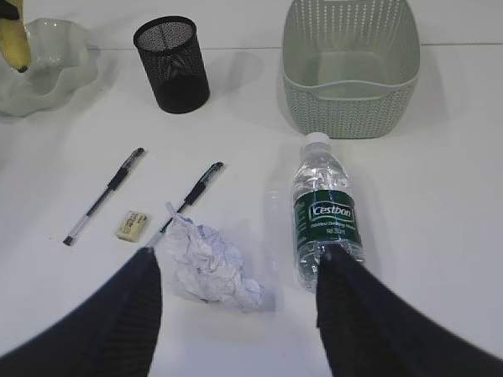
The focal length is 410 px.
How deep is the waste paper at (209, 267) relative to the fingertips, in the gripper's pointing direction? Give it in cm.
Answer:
20.2 cm
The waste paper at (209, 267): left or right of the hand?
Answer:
Left
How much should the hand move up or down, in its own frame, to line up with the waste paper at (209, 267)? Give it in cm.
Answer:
Down by 15.8 cm
